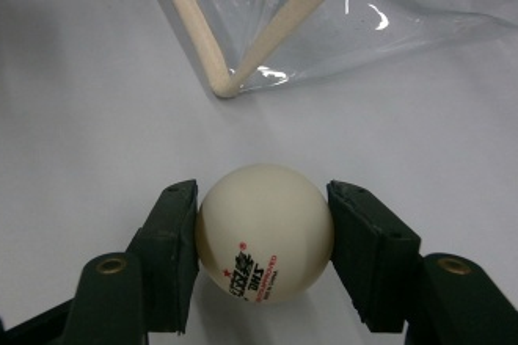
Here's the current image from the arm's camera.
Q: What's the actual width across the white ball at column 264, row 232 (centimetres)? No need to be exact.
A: The true width of the white ball at column 264, row 232 is 3 cm.
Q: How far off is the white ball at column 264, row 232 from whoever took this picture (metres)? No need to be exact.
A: From the viewpoint of this photo, the white ball at column 264, row 232 is 0.07 m away.
